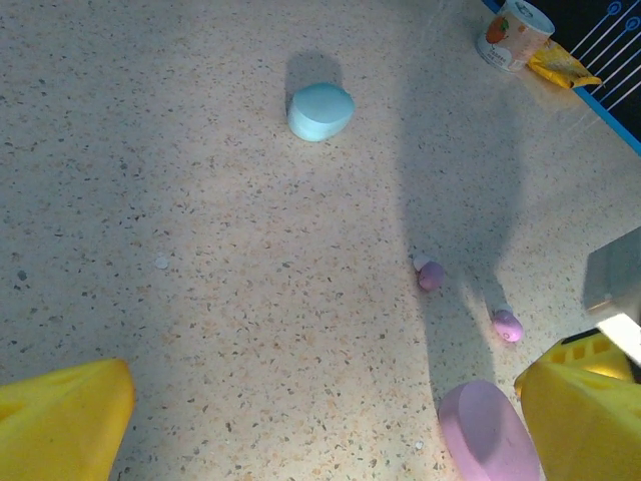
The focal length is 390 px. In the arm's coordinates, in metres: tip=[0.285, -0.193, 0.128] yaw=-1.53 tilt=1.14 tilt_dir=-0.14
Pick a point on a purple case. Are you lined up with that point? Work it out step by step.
Purple case: pixel (488, 431)
Going straight down, the gripper lands at: (234, 449)
Offset right in the image ≈ 0.131 m
Offset up in the image ≈ 0.014 m
Image right, in the arm's axes = (cos(yaw), sin(yaw)) = (cos(-1.53), sin(-1.53)) = (0.041, -0.999)
Image up, in the arm's axes = (-sin(yaw), cos(yaw)) = (0.999, 0.041)
Move = offset right × image right + offset up × image up = 0.131 × (0.041, -0.999) + 0.014 × (0.999, 0.041) = (0.019, -0.130) m
New position = tip + move = (0.285, -0.193) + (0.019, -0.130) = (0.304, -0.323) m
Length of the move = √(0.019² + (-0.130)²) = 0.131 m
Lined up (within 0.02 m)? 0.131 ≥ 0.02, so no
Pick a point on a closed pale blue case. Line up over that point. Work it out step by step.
Closed pale blue case: pixel (321, 110)
Going straight down, the gripper lands at: (234, 449)
Offset right in the image ≈ 0.027 m
Offset up in the image ≈ 0.229 m
Image right, in the arm's axes = (cos(yaw), sin(yaw)) = (cos(-1.53), sin(-1.53)) = (0.041, -0.999)
Image up, in the arm's axes = (-sin(yaw), cos(yaw)) = (0.999, 0.041)
Move = offset right × image right + offset up × image up = 0.027 × (0.041, -0.999) + 0.229 × (0.999, 0.041) = (0.230, -0.018) m
New position = tip + move = (0.285, -0.193) + (0.230, -0.018) = (0.515, -0.211) m
Length of the move = √(0.230² + (-0.018)²) = 0.231 m
Lined up already (within 0.02 m)? 0.231 ≥ 0.02, so no
